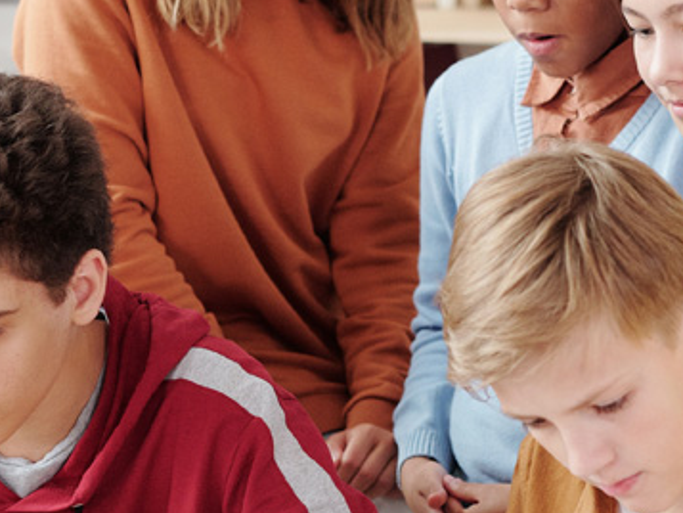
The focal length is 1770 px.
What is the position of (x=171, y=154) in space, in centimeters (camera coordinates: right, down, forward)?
(-18, -11, 184)

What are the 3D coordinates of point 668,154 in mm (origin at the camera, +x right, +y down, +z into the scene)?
(294, -92, 1580)

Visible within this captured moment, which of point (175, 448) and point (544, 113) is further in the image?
point (544, 113)

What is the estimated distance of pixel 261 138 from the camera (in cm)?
189

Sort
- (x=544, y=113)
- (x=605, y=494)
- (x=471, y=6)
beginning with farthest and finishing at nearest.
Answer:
(x=471, y=6), (x=544, y=113), (x=605, y=494)

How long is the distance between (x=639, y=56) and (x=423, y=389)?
1.58ft

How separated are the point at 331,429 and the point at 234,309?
17 centimetres

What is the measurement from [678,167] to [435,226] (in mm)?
330

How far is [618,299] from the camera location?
122 centimetres

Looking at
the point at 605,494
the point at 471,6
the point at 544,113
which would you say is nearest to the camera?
the point at 605,494

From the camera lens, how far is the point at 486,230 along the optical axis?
126 centimetres

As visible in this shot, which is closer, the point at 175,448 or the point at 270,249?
the point at 175,448

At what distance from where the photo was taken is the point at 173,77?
73.3 inches

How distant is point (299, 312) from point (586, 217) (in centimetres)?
75

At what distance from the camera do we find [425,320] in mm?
1851

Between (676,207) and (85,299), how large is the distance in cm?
47

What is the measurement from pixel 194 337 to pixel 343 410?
462mm

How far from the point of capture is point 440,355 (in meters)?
1.80

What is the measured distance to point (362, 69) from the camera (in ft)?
6.28

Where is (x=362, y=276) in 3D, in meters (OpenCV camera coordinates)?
(0.02, 0.02, 1.94)

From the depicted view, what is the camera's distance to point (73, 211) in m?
1.38

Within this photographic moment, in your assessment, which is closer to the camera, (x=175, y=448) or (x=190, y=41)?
(x=175, y=448)

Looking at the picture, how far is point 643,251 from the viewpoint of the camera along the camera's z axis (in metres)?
1.23
